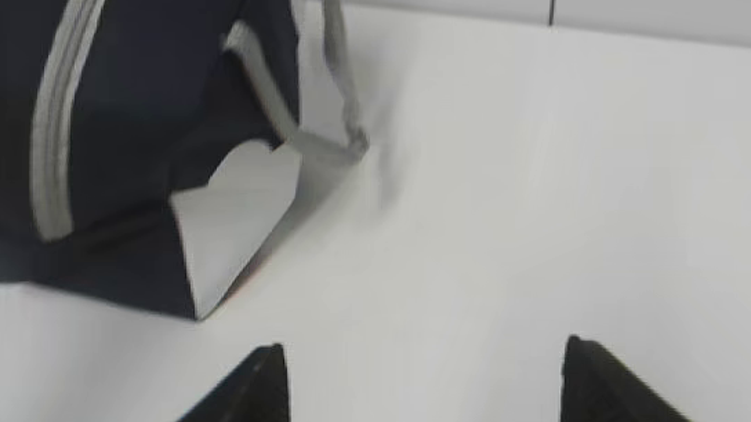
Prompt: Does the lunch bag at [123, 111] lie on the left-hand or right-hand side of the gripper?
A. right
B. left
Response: B. left

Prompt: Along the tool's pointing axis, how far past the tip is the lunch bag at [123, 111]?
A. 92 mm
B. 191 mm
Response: B. 191 mm

